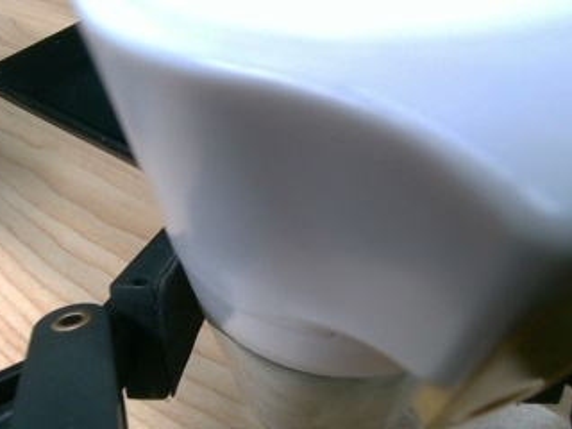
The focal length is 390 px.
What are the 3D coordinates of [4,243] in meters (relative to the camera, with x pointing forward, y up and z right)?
(0.173, -0.013, -0.124)

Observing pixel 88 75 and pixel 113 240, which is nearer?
pixel 113 240

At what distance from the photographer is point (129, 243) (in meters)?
0.171

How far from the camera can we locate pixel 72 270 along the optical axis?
163mm

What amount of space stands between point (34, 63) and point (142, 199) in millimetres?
146

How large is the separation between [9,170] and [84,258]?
0.263ft

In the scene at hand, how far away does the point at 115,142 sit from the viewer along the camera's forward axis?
205 mm

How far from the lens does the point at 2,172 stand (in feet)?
0.665

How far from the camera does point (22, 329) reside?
147mm

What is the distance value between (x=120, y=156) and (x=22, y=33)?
19.9cm

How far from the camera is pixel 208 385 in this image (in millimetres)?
124

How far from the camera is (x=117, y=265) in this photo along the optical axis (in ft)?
0.539

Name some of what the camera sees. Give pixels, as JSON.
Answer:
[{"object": "lid", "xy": [381, 177]}]

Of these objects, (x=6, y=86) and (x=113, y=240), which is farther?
(x=6, y=86)

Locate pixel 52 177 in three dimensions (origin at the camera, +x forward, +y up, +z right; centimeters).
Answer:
(19.9, 1.9, -11.8)

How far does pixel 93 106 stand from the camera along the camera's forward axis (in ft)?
0.735

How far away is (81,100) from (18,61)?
71 mm
